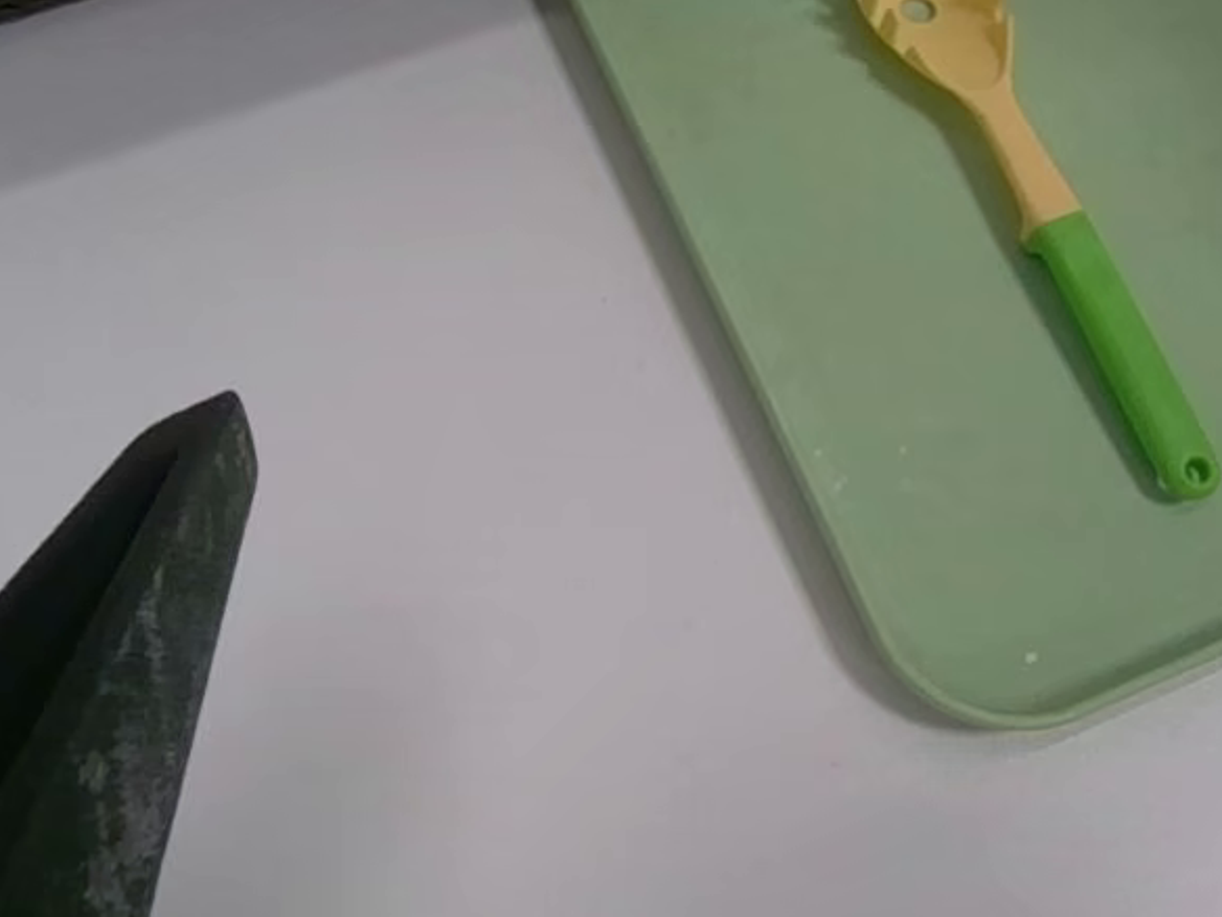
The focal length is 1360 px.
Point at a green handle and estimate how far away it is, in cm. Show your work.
Pixel: (1070, 250)
Endpoints: (1052, 221), (1206, 495)
Apparent size = √((1206 − 1052)² + (495 − 221)²) = 314 px
Actual size ≈ 7.5 cm
Depth = focal length × actual size ÷ apparent size = 1360 × 7.5 ÷ 314 = 32.5 cm
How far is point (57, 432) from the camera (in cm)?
31.7
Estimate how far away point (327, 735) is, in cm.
29.7
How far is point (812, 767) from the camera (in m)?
0.30
